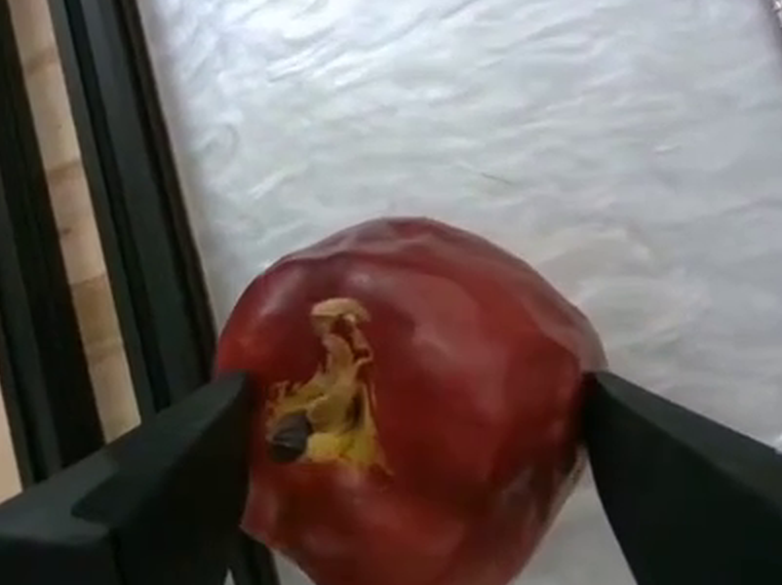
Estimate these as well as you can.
Prompt: After rotating the image a quarter turn to the left, would the red apple near 398,441 sit below or above the fruit near 262,428?
Response: Above.

Prompt: If the box drawn around the fruit near 262,428 is expanded until it covers the red apple near 398,441 too, which vertical edge of the box stays where it was, the left or right one?
Response: Left.

